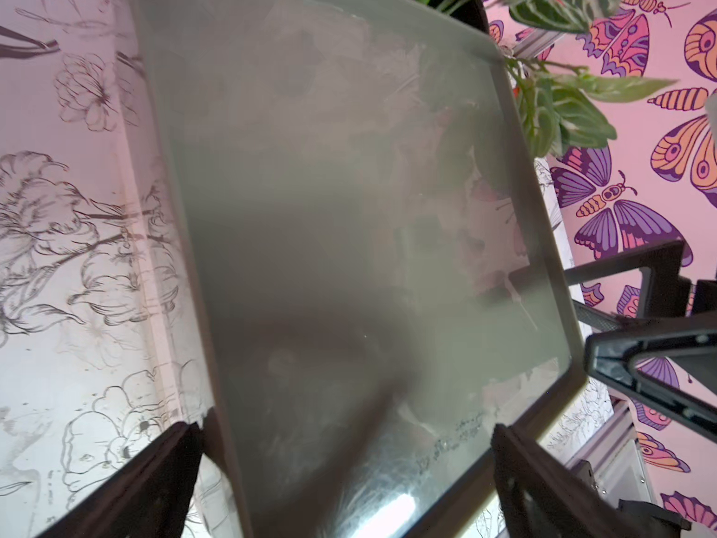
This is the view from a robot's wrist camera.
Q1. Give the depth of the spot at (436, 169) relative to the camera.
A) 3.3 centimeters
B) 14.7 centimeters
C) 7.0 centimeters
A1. B) 14.7 centimeters

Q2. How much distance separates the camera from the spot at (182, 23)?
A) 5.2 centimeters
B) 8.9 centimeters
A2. B) 8.9 centimeters

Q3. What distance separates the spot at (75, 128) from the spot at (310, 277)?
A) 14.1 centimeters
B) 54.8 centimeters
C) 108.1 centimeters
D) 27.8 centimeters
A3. D) 27.8 centimeters

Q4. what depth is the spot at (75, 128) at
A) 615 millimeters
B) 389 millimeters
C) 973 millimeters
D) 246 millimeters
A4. D) 246 millimeters

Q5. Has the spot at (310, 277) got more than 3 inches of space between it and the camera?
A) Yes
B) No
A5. A) Yes

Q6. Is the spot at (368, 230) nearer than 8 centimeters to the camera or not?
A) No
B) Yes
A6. A) No

